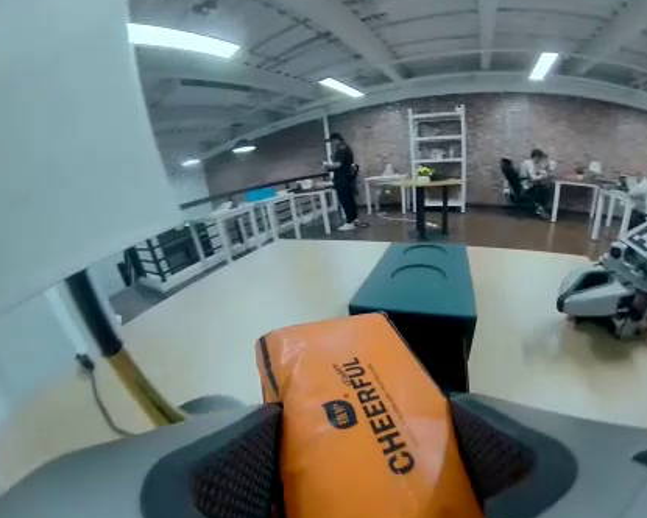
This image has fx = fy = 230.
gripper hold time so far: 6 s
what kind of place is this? an open office or workshop
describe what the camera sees A gripper holds a printed soft pack over a pale table next to a dark box, with people, desks and a shelf in a brick-walled room behind.
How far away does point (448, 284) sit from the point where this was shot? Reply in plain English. Along the camera's viewing axis, point (448, 284) is 10.6 inches out.
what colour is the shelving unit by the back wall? The shelving unit is white.
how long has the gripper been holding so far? 6 seconds
